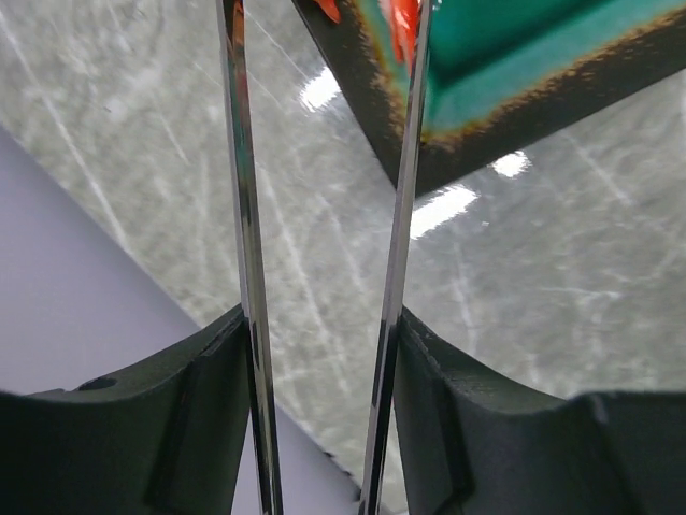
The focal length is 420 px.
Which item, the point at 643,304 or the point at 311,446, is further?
the point at 311,446

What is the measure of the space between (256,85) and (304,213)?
0.08 meters

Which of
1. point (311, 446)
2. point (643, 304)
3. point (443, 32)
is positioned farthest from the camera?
point (311, 446)

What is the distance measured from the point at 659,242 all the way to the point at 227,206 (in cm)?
26.5

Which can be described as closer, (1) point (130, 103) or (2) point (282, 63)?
(2) point (282, 63)

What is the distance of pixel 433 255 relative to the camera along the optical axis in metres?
0.27

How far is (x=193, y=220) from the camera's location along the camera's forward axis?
0.963 feet

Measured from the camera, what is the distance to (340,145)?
0.25 meters

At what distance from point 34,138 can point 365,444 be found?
34.5cm

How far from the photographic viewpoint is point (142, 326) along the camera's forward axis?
32.2cm

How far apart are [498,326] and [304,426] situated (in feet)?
0.62

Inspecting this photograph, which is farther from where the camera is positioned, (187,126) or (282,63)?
(187,126)

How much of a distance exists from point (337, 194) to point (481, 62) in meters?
0.11

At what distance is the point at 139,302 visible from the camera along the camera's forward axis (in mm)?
328

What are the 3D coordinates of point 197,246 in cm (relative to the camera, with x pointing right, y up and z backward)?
(-10.5, 0.8, -30.2)

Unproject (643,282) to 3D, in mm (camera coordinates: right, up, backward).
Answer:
(182, -15, -253)

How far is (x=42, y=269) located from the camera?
0.939 feet

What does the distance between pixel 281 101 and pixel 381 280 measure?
13.0 centimetres

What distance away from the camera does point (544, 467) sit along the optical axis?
0.04 meters

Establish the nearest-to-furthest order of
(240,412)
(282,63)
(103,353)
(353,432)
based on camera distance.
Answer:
(240,412)
(282,63)
(103,353)
(353,432)

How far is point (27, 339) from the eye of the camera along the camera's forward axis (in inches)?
10.21

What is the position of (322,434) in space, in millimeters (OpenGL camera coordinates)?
(-18, -155, -365)

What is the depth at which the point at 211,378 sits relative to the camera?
3.62 inches
